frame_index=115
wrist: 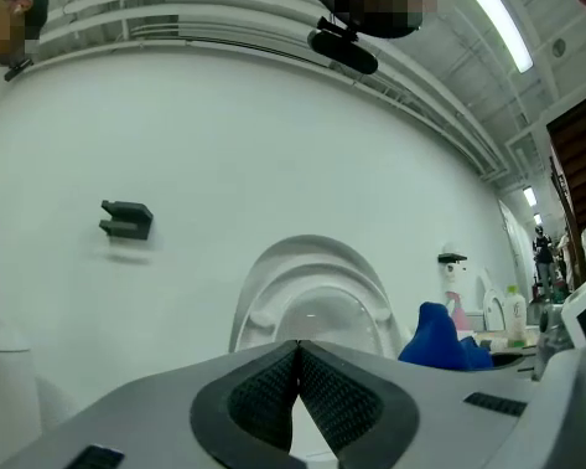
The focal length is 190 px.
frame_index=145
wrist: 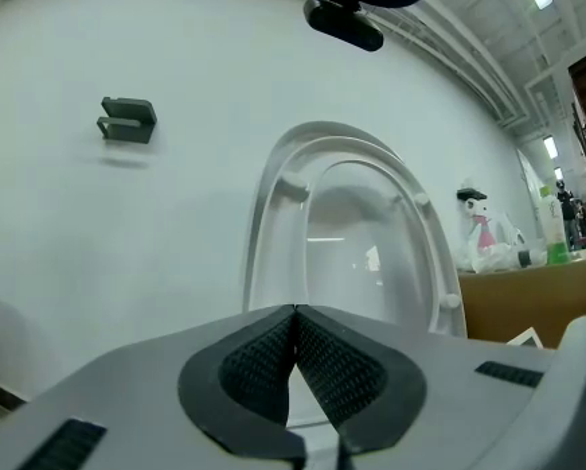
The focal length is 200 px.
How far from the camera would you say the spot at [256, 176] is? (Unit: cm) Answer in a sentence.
It's roughly 64.8 cm from the lens.

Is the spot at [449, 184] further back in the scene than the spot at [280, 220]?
Yes.

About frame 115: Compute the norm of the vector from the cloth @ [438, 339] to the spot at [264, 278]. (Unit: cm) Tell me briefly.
About 34.8 cm apart.

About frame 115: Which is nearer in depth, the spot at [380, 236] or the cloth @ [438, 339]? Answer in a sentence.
The cloth @ [438, 339] is nearer the lens.

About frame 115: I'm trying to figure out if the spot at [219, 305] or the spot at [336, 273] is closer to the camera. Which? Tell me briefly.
Looks like the spot at [336, 273].

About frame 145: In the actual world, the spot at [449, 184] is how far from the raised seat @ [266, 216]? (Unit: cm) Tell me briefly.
Best guess: 132.3 cm.

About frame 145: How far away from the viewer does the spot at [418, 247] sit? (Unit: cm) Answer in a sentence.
I'd estimate 38.4 cm.

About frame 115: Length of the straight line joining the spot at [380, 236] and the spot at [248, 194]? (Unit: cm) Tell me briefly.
approx 71.4 cm

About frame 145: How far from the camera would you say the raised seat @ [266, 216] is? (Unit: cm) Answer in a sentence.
I'd say 27.9 cm.

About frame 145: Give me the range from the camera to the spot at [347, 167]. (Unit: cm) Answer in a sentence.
The spot at [347, 167] sits about 41.6 cm away.

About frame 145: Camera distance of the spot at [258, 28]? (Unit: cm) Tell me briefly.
Approximately 76.4 cm.

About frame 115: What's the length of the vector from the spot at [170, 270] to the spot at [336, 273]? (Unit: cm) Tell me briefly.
Around 57.1 cm.

